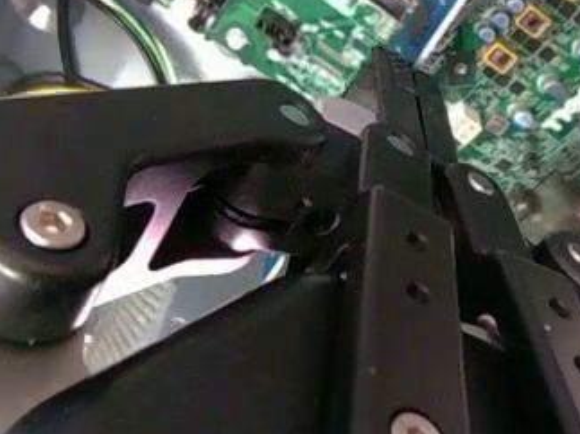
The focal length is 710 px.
[request] So how far away from us is point (51,235) in this picture (centimeters)?
[reply] Looks like 7.6 cm.
[request] How far off is point (509,330) from point (67,115) (centimeters)?
[reply] I get 6.4 cm.
[request] Verify: point (509,330) has smaller depth from the camera than point (101,20). True or false?
[reply] true
[request] Does the gap between the lens and point (61,244) exceed 10 cm? True or false?
[reply] false
[request] Work out how far point (67,115) is from the camera's viewpoint. (in centimeters)
[reply] Roughly 9.2 cm from the viewpoint.
[request] How far into the scene is point (8,9), counting from the camera (centimeters)?
[reply] The camera is 28.9 cm from point (8,9).
[request] 16 cm — is point (575,196) closer than that to the camera? True or false?
[reply] false
